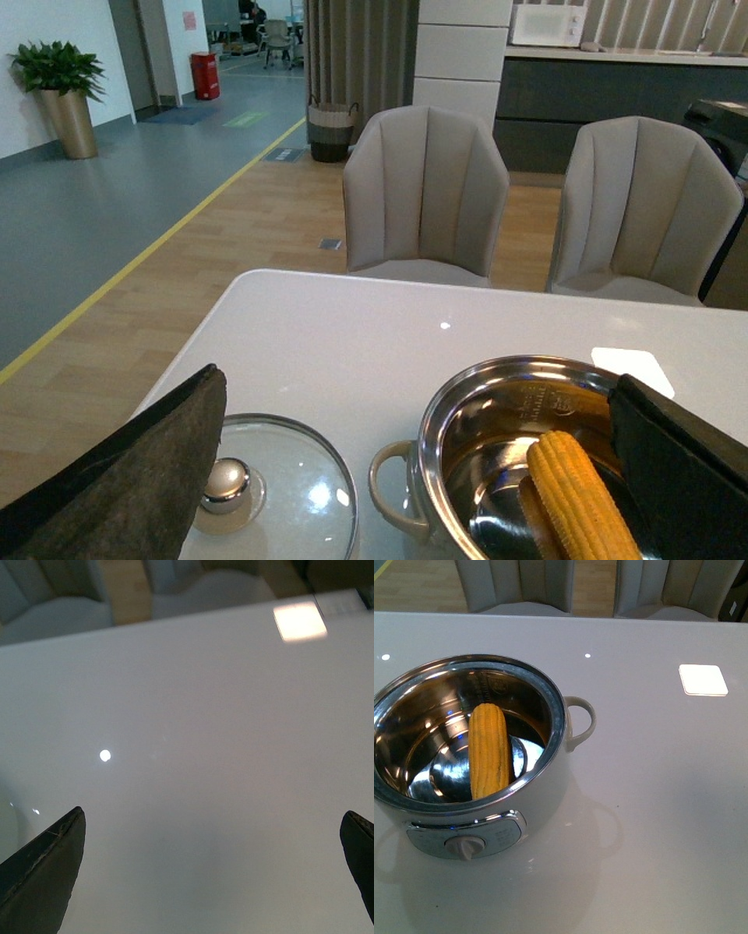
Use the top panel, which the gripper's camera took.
<question>Is the corn at [579, 495] left or right of the gripper, and by how much?</question>
<answer>right by 140 mm</answer>
<question>How much do the fingers need to go left or right to get in line with the pot at [432, 476]?</question>
<answer>right by 36 mm</answer>
<question>Along the direction of approach, how far does the corn at [579, 495] lie ahead of the tips?</question>
<answer>135 mm</answer>
<question>How deep is the pot at [432, 476] relative to the fingertips, in the gripper's pointing direction?</question>
<answer>151 mm</answer>
<question>For the gripper to line up with the pot at [432, 476], what vertical move in the gripper frame is needed?</question>
<answer>down by 226 mm</answer>
